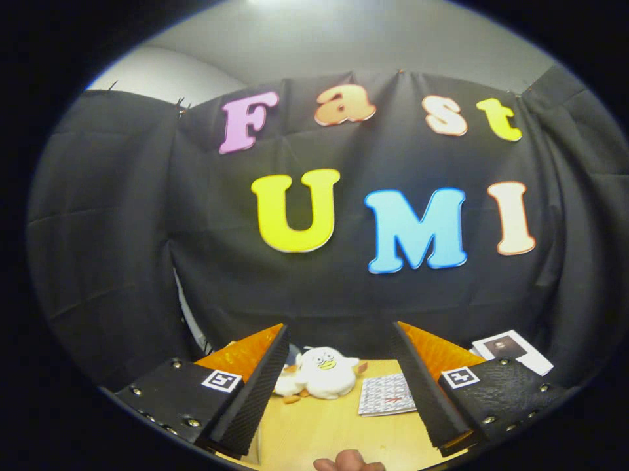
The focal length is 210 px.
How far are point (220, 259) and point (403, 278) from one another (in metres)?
0.720

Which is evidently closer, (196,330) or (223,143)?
(223,143)

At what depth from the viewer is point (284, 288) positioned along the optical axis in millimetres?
772

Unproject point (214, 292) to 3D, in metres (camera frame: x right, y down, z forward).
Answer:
(-0.456, 0.283, 0.865)

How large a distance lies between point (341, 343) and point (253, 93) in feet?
4.397

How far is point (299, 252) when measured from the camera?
0.752 meters

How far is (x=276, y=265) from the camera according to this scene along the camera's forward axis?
30.56 inches

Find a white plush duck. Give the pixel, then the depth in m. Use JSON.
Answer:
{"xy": [321, 373], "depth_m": 0.438}

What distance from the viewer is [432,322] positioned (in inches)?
24.41

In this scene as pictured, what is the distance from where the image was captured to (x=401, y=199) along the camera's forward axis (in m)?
0.648

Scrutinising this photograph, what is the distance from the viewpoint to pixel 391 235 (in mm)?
661

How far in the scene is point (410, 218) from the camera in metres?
0.641

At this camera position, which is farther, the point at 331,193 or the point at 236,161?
the point at 236,161

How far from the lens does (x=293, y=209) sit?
0.759 m

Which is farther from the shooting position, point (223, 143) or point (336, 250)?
point (223, 143)

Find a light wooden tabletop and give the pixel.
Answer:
[333,428]

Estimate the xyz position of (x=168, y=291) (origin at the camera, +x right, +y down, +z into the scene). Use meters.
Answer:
(-0.733, 0.299, 0.847)

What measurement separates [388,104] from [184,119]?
44.35 inches

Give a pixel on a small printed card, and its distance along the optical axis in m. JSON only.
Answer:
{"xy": [386, 395], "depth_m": 0.373}

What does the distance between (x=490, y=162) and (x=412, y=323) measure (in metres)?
0.742
